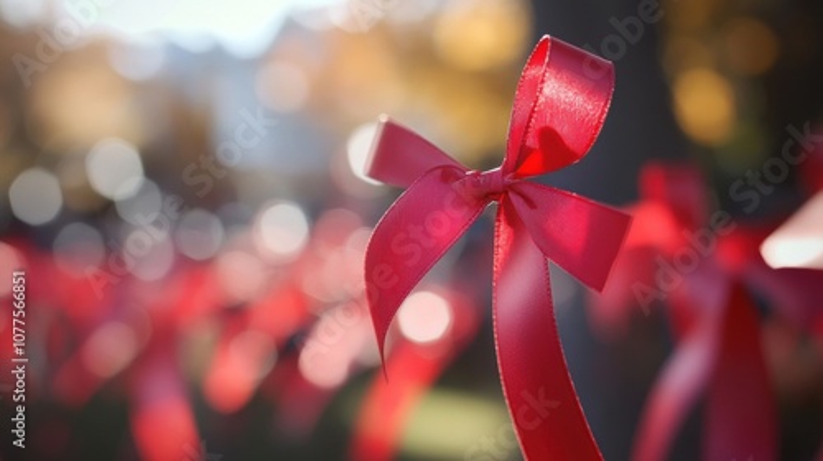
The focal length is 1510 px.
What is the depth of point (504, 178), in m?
0.55
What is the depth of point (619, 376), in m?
0.69
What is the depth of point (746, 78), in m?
0.77
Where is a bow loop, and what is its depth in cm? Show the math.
Position in the image: (557, 107)
Edge pixels: (524, 176), (581, 50)
Apparent size = √((581 − 524)² + (176 − 50)²) = 138 px
Actual size ≈ 5.0 cm
Distance from the camera = focal length × actual size / apparent size = 1510 × 5.0 / 138 = 54.7 cm
